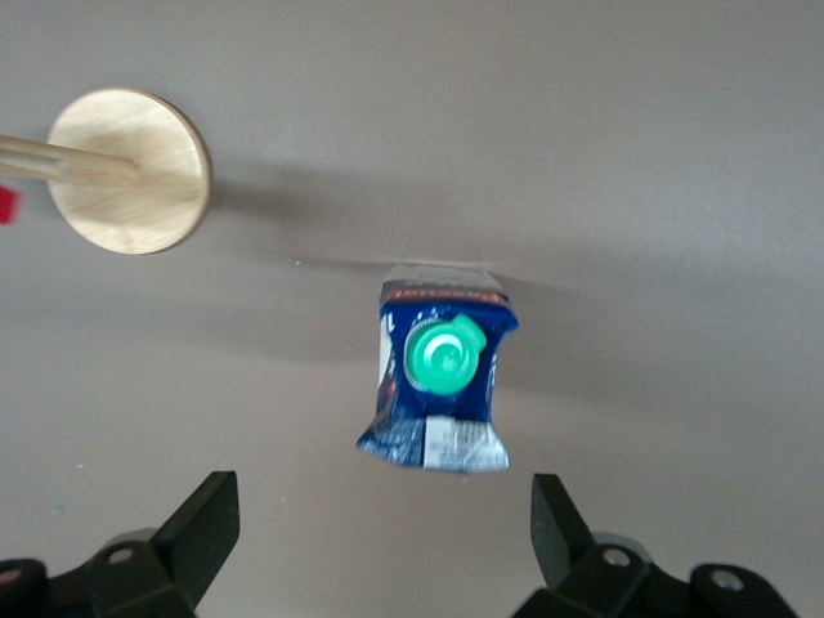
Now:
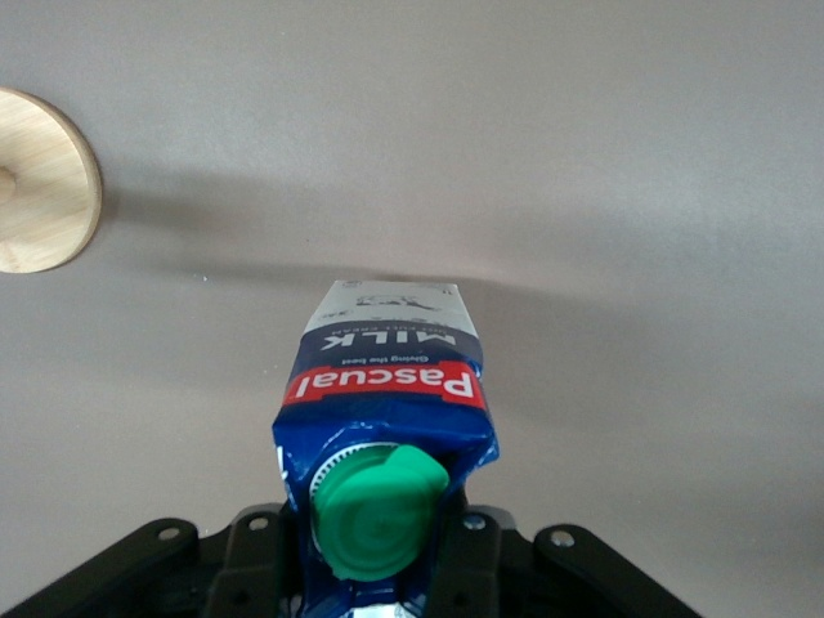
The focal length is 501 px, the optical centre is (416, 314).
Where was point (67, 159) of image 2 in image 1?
[185, 152]
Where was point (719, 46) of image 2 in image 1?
[767, 64]
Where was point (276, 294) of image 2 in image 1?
[360, 277]
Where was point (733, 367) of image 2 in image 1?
[772, 354]
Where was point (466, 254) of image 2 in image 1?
[534, 245]
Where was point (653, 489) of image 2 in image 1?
[696, 467]
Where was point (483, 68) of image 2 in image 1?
[556, 80]
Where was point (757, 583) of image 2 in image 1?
[791, 560]
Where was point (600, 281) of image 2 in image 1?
[653, 272]
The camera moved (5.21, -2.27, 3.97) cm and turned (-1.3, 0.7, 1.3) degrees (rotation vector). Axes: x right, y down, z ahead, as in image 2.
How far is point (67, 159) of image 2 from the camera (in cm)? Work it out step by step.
Match in image 1: (185, 152)
Lens distortion: small
Corrected for the turn = (185, 152) rotated by (1.3, -0.7, -1.3) degrees = (172, 144)
Parallax in x = 172 - 67 = 105 px
Pixels from centre = 172 - 416 = -244 px
Depth = (focal length * move right - pixels from centre * move ahead) / parallax = (501 * 5.21 - (-244) * 3.97) / 105 = (2610.21 - (-968.68)) / 105 = 3578.89 / 105 = 34.1 cm
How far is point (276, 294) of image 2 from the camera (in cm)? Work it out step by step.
Match in image 1: (360, 277)
Lens distortion: small
Corrected for the turn = (360, 277) rotated by (1.3, -0.7, -1.3) degrees = (353, 267)
Parallax in x = 353 - 276 = 77 px
Pixels from centre = 353 - 416 = -63 px
Depth = (focal length * move right - pixels from centre * move ahead) / parallax = (501 * 5.21 - (-63) * 3.97) / 77 = (2610.21 - (-250.11)) / 77 = 2860.32 / 77 = 37.1 cm
